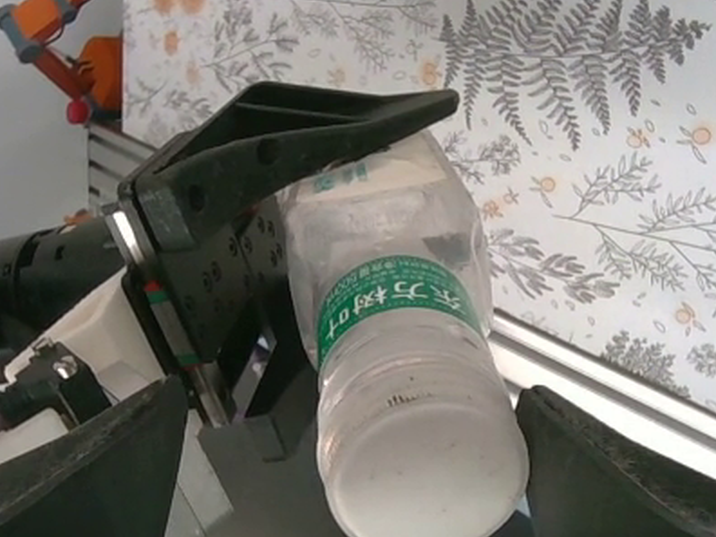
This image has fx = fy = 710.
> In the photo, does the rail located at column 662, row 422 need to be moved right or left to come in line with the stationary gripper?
left
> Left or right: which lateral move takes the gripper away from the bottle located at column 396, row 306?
left
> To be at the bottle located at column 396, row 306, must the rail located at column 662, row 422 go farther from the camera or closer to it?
closer
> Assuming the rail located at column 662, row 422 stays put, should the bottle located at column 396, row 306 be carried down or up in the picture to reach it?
down
